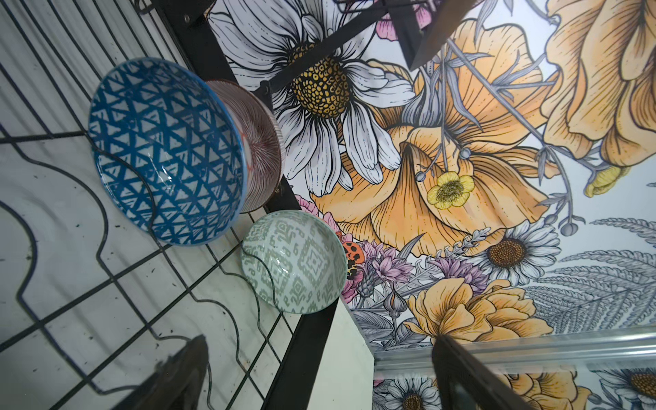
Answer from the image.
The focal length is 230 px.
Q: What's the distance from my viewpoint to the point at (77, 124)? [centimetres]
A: Approximately 17.3 cm.
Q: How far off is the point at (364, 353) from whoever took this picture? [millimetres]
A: The camera is 481 mm from the point at (364, 353).
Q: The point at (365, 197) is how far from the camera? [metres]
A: 0.399 m, roughly.
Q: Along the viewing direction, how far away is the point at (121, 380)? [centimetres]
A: 15.3 cm from the camera.
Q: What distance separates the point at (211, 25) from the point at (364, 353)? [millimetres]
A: I get 607 mm.
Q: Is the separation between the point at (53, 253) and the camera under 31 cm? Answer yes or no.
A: yes
